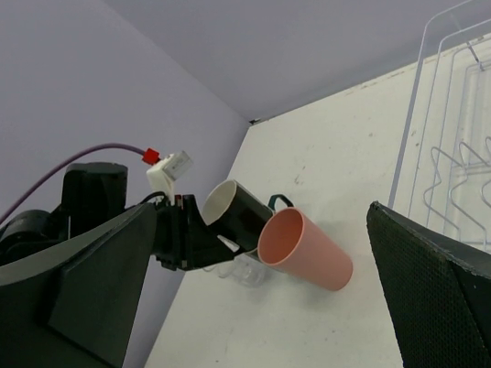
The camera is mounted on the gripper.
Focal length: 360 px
To bring the pink cup at <324, 266> to the black cup at <234, 215>, should the robot move it toward the left or the right side of the image?
left

Judging by the photo, is the rack at <471, 178> more to the left or more to the right than the pink cup at <324, 266>?
right

For grasp planning: is the width of the pink cup at <324, 266> less than 0.1 m? True or false?
True.

Using the pink cup at <324, 266> as the origin, is the rack at <471, 178> up or down along the image's vertical axis?
up

